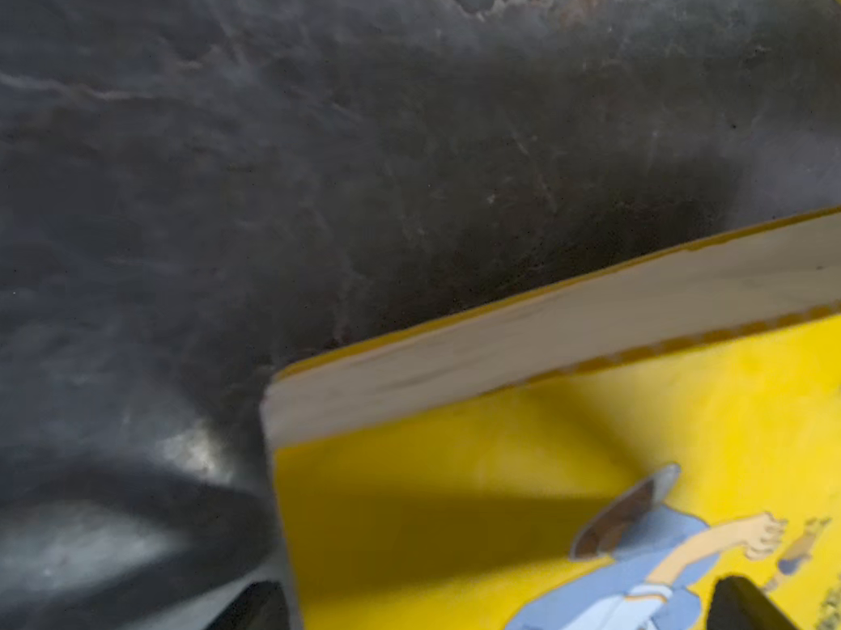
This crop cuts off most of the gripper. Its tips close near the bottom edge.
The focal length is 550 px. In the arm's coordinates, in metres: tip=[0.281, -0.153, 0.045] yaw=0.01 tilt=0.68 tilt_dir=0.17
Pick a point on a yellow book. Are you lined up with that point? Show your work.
Yellow book: at (779, 403)
Where the gripper would land, going straight down: (484, 619)
Error right in the picture ≈ 0.050 m
Error up in the picture ≈ 0.030 m
Picture right, in the arm's axes = (cos(yaw), sin(yaw)) = (cos(0.01), sin(0.01)) = (1.000, 0.010)
Picture up, in the arm's axes = (-sin(yaw), cos(yaw)) = (-0.010, 1.000)
Move = error right × picture right + error up × picture up = 0.050 × (1.000, 0.010) + 0.030 × (-0.010, 1.000) = (0.050, 0.030) m
Goal = tip + move = (0.281, -0.153) + (0.050, 0.030) = (0.331, -0.123) m
Distance to move = √(0.050² + 0.030²) = 0.058 m
Lined up (within 0.02 m)? 0.058 ≥ 0.02, so no
